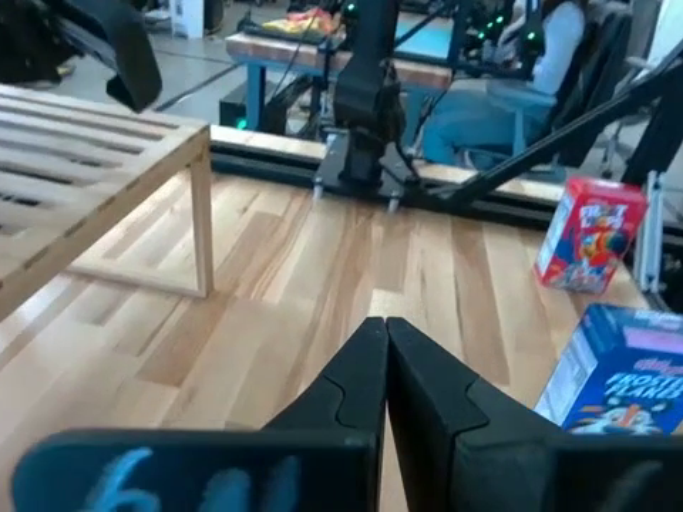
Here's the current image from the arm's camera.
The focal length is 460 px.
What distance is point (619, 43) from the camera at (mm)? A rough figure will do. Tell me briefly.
Approximately 1486 mm.

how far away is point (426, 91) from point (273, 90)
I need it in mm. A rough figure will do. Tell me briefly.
My estimate is 633 mm.

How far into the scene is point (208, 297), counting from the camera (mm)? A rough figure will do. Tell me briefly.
It's 446 mm away.

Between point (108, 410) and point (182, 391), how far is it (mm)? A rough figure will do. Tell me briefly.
approx 51 mm

